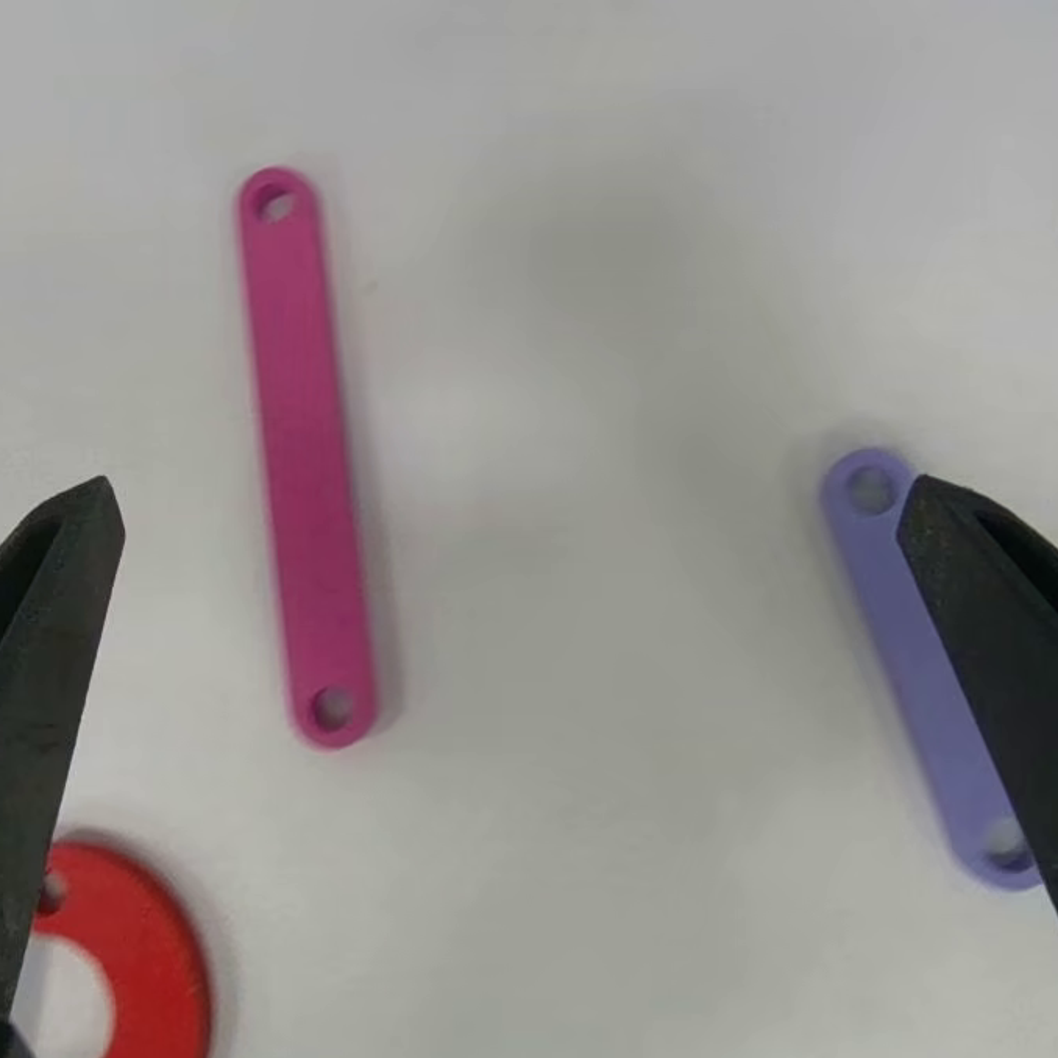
Which way in the image would the small purple plastic strip at 865,489 need to slide to cover the pink strip at 323,618, right or left?
Answer: left
If I tell you to grab whichever is farther right in the image, which do you take, the small purple plastic strip at 865,489 or the pink strip at 323,618?
Answer: the small purple plastic strip
